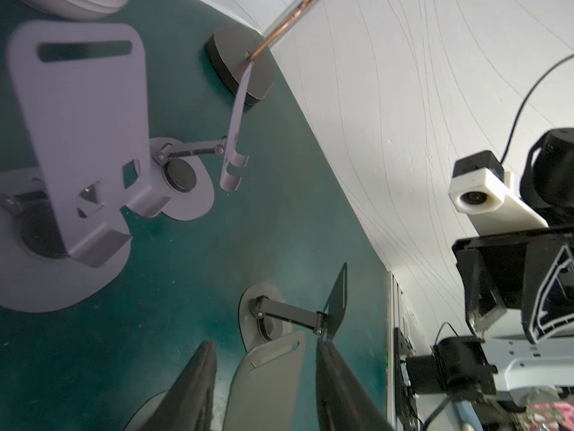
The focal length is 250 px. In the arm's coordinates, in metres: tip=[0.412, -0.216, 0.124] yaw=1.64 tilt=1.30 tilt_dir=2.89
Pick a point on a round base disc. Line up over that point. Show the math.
Round base disc: pixel (28, 283)
Where the gripper would land: (128, 385)
Error right in the picture ≈ -0.070 m
Error up in the picture ≈ 0.038 m
Picture right, in the arm's axes = (cos(yaw), sin(yaw)) = (cos(1.64), sin(1.64)) = (-0.069, 0.998)
Picture up, in the arm's axes = (-sin(yaw), cos(yaw)) = (-0.998, -0.069)
Move = error right × picture right + error up × picture up = -0.070 × (-0.069, 0.998) + 0.038 × (-0.998, -0.069) = (-0.033, -0.072) m
Target = tip + move = (0.412, -0.216) + (-0.033, -0.072) = (0.379, -0.288) m
Length of the move = √((-0.033)² + (-0.072)²) = 0.079 m
Lined up to begin with (within 0.02 m)? 0.079 ≥ 0.02, so no
